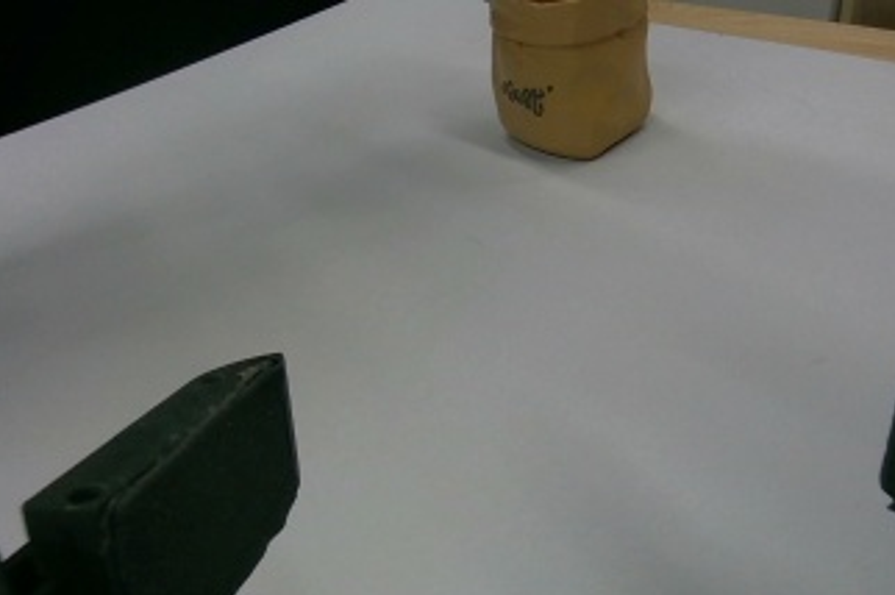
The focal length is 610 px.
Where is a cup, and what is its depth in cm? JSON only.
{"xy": [571, 76], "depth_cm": 28.1}
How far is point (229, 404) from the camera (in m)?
0.074
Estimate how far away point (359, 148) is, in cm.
36.6
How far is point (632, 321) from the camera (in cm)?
22.3
